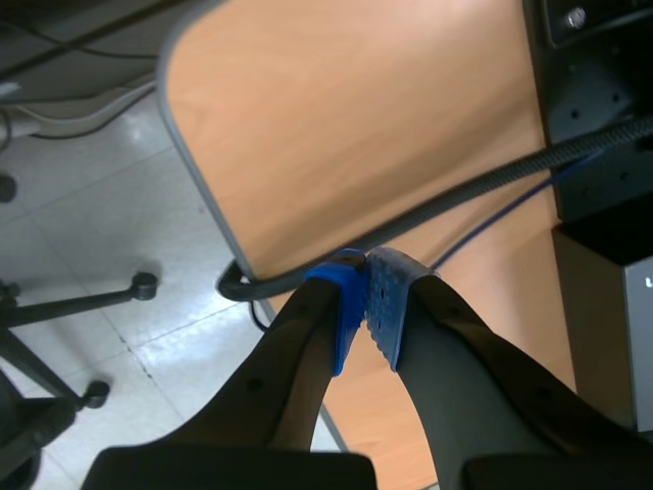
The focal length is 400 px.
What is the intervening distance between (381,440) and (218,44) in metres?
0.366

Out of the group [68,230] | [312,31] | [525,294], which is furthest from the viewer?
[68,230]

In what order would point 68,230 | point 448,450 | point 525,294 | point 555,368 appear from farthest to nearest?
point 68,230 → point 555,368 → point 525,294 → point 448,450

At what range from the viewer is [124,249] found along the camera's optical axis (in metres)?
1.004

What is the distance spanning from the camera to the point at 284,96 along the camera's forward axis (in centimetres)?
26.2

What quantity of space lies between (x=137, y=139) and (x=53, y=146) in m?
0.188

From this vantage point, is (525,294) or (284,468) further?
(525,294)

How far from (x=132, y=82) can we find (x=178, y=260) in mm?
426

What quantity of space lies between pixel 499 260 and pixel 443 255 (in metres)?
0.050

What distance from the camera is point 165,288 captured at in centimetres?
105.0

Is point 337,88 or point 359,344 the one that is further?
point 359,344

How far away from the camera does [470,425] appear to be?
76mm

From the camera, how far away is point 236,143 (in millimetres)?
270

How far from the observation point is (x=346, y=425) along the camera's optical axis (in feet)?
1.248

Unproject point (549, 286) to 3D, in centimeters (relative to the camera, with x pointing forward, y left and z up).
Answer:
(34.2, -18.8, -2.9)

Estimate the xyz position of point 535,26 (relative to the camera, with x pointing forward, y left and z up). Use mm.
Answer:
(255, -132, 146)

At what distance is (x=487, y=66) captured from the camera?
10.56 inches

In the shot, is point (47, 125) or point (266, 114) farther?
point (47, 125)

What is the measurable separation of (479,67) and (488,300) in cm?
18.5

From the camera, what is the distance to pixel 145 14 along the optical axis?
44.6 centimetres

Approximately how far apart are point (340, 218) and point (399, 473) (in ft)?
0.936

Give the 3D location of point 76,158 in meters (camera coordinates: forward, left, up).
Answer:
(0.917, 0.585, 0.217)

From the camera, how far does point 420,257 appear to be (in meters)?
0.320
